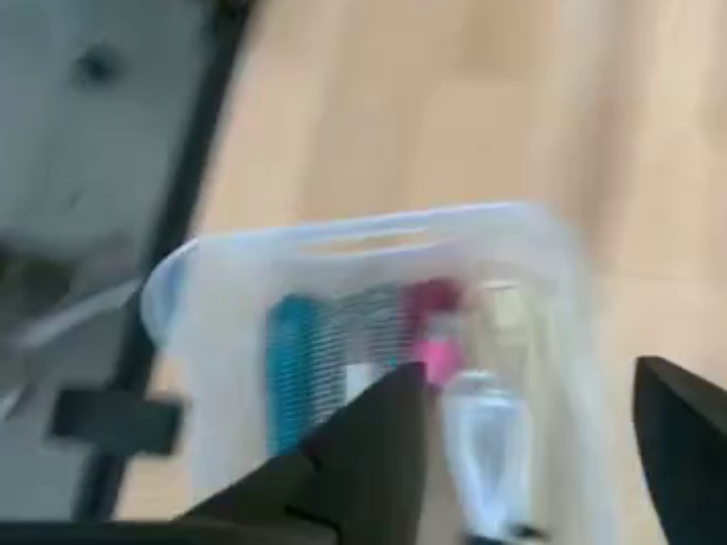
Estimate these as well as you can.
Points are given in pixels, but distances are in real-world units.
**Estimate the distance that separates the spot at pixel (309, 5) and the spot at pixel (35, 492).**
approx. 111.3 cm

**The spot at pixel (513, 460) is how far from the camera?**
approx. 24.7 cm

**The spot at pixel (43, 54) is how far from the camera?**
approx. 138.8 cm

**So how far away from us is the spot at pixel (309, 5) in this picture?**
approx. 32.6 cm

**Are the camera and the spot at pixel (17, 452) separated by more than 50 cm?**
yes

